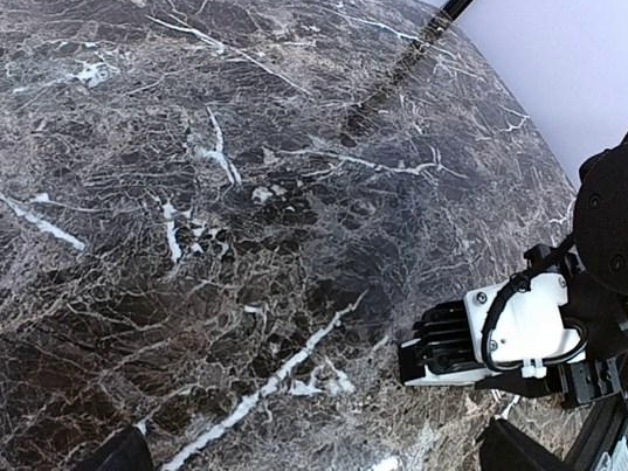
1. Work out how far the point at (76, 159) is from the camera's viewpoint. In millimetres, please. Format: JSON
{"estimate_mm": 217}
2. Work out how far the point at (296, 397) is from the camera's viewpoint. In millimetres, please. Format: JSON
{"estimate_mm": 218}
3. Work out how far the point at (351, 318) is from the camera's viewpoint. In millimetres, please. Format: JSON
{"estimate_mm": 261}
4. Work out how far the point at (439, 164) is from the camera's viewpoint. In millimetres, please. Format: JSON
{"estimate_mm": 402}
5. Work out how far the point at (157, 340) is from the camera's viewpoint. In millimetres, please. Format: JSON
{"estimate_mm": 196}
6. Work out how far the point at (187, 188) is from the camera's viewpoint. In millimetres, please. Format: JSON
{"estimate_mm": 247}
